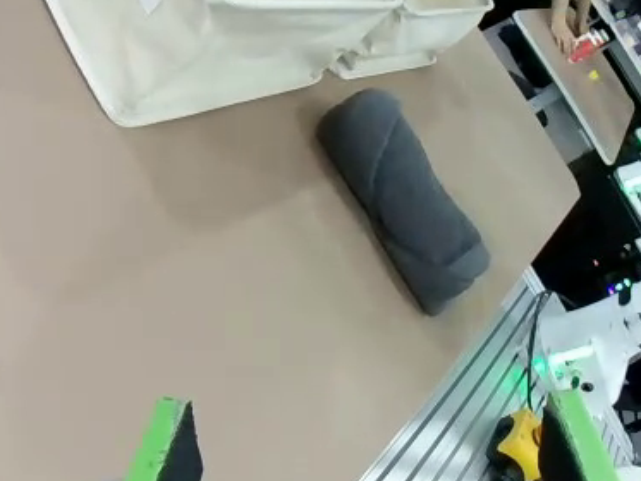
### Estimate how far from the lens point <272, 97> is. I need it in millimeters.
The depth is 585 millimeters.

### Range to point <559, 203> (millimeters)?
It's 990 millimeters away.

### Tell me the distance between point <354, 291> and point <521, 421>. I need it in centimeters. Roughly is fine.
Around 42 centimeters, point to point.

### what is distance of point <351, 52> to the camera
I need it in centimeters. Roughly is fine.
Somewhere near 68 centimeters.

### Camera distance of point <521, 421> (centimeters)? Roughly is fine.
I'd say 81 centimeters.

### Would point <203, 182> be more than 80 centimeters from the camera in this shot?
No.

